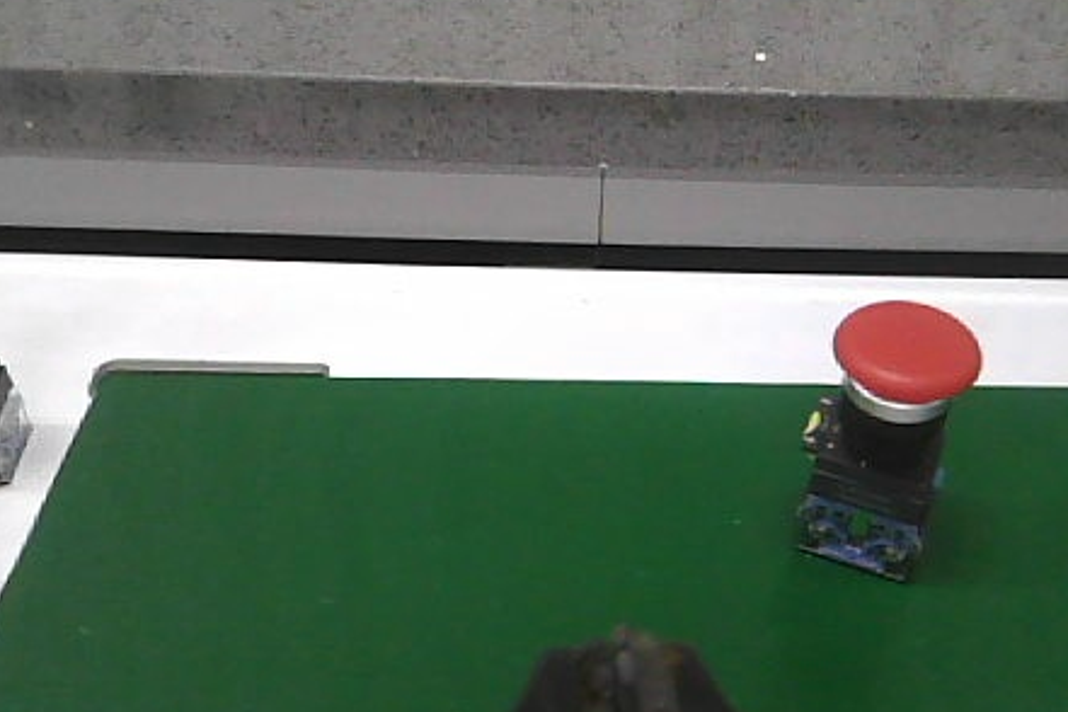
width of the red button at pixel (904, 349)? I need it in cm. Roughly 3.8 centimetres
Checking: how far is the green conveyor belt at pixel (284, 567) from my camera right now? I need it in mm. Roughly 345 millimetres
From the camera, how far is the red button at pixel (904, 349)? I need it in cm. Roughly 31.7 centimetres
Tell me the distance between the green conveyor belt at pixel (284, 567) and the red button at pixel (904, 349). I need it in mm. Roughly 185 millimetres
